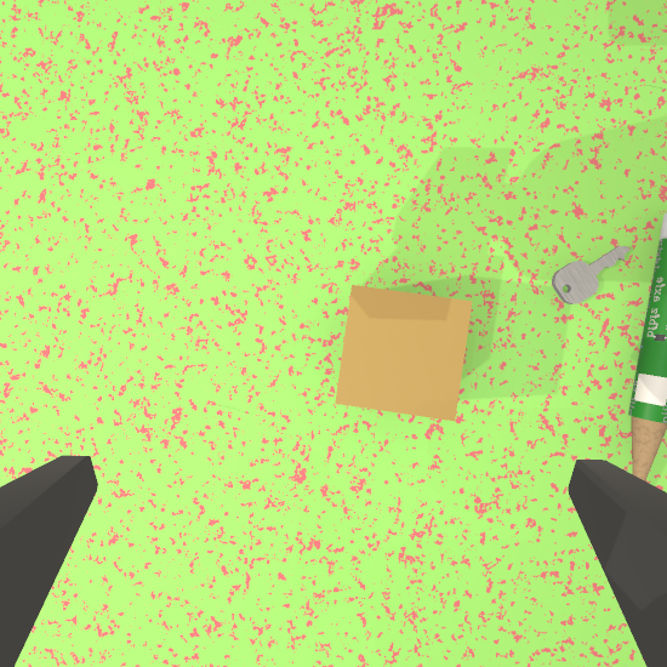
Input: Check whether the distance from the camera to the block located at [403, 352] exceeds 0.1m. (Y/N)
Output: Y
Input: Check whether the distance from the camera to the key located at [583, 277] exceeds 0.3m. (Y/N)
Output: N
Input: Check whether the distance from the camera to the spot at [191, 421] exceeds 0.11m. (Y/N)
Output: Y
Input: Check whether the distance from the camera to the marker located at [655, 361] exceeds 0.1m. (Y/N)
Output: Y
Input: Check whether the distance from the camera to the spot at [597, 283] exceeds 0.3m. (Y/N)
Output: N
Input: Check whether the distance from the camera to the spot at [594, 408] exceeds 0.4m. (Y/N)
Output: N
